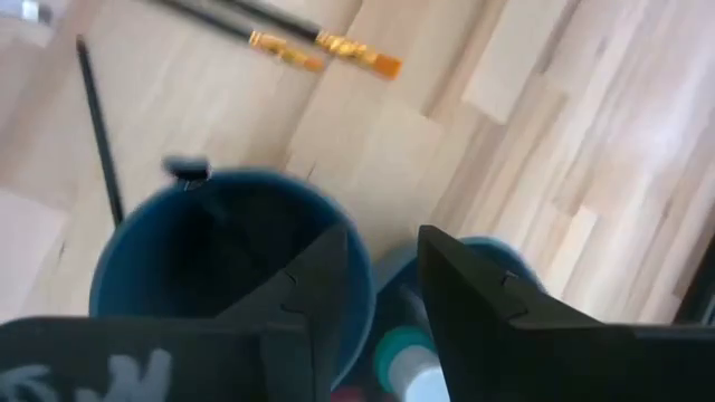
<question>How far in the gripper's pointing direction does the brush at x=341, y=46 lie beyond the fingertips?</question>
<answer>0.157 metres</answer>
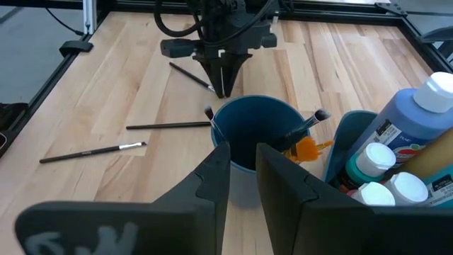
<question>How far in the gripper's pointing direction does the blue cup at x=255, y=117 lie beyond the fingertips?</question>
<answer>0.126 metres</answer>
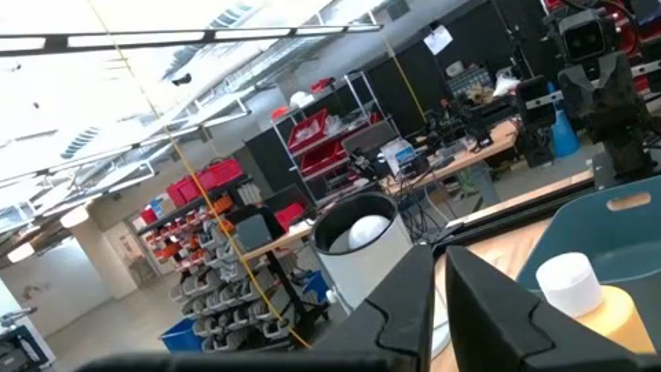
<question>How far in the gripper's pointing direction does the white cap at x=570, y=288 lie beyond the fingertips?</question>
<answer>0.091 metres</answer>
